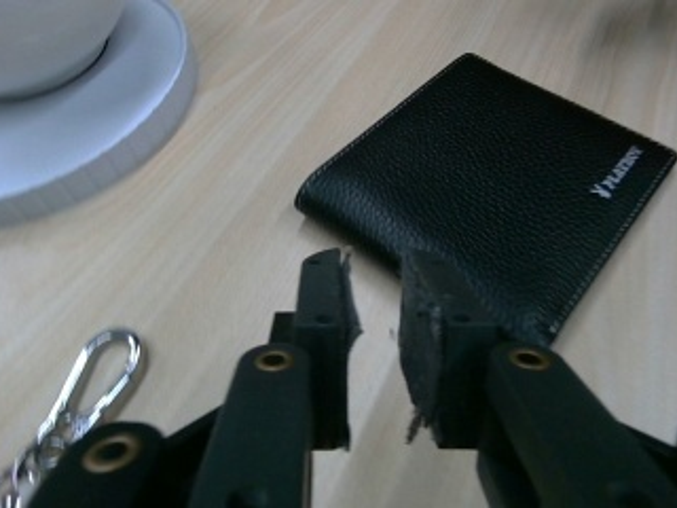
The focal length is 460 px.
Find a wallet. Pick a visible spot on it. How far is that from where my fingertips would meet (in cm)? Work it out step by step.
Where the fingertips would meet: at (375, 284), depth: about 11.4 cm
Wallet: at (493, 178), depth: about 17.6 cm
Ahead = object depth - fingertip depth = 17.6 - 11.4 = 6.2 cm
Right of the fingertips: about 5.1 cm
Down from the fingertips: about -3.6 cm
Total distance = sqrt(ahead^2 + right^2 + down^2) = sqrt(6.2^2 + 5.1^2 + (-3.6)^2) = 8.8 cm
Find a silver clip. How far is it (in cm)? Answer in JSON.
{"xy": [66, 424], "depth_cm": 14.3}
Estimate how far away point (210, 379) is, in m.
0.150
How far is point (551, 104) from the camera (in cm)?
19.6
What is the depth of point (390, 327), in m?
0.156
